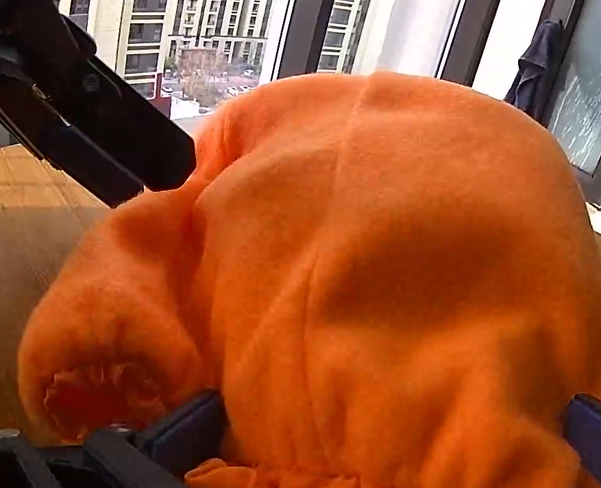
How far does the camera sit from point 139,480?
0.238ft

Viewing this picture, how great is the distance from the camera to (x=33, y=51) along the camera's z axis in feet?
0.338

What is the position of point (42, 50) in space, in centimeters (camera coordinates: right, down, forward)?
(-6.3, -4.6, 10.4)

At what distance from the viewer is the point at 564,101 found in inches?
55.36

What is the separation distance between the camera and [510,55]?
1.477 m

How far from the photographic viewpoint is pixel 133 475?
7.4cm

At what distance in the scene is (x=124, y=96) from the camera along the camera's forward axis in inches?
4.90

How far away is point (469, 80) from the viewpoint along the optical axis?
5.254ft

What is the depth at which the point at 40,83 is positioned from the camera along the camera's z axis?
11.2cm

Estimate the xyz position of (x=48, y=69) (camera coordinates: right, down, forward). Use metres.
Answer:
(-0.063, -0.043, 0.110)

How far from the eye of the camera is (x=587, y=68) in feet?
4.326

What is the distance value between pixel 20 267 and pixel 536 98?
154.5 cm

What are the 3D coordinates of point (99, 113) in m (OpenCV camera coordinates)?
(-0.053, -0.034, 0.123)

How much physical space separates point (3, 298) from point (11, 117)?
0.077 meters
